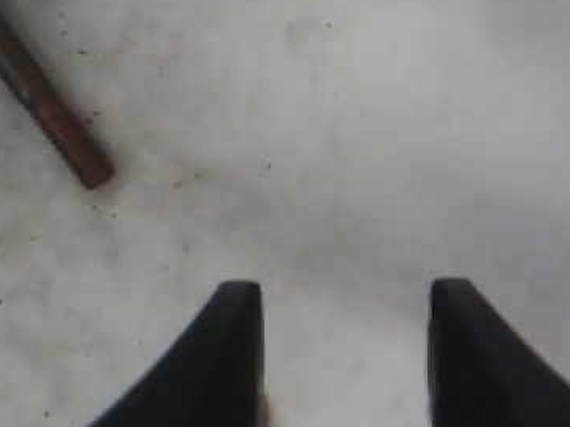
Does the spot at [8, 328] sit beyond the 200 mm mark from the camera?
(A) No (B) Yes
B
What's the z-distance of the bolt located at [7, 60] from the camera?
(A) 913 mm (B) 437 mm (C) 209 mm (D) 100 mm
C
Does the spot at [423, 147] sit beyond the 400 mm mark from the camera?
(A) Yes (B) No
B
